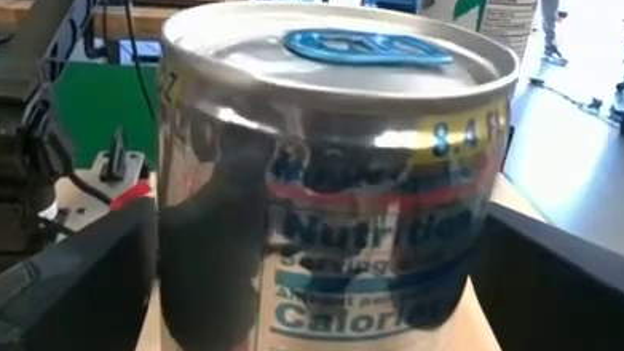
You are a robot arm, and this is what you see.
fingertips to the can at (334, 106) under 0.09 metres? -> yes
